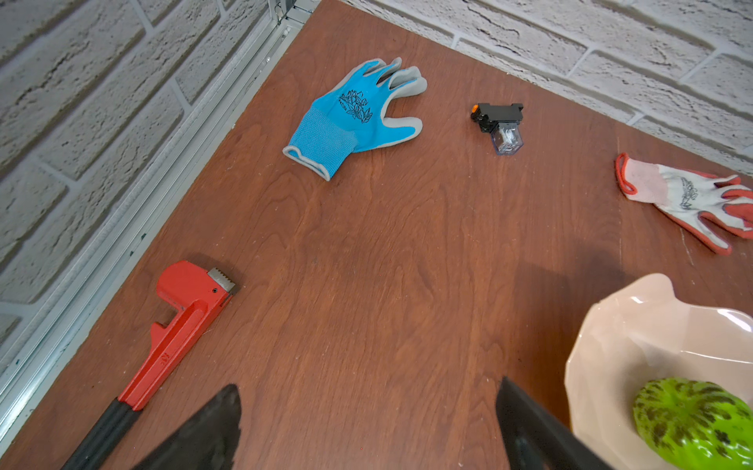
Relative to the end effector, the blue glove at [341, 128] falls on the left.
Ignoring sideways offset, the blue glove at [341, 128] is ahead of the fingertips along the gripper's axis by 288 mm.
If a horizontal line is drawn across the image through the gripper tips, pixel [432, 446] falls below it.
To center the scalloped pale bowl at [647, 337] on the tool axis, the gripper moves 306 mm right and 132 mm down.
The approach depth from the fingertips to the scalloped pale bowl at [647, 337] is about 152 mm.
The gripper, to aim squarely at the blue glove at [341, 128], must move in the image up.
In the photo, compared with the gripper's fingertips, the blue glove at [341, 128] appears higher.
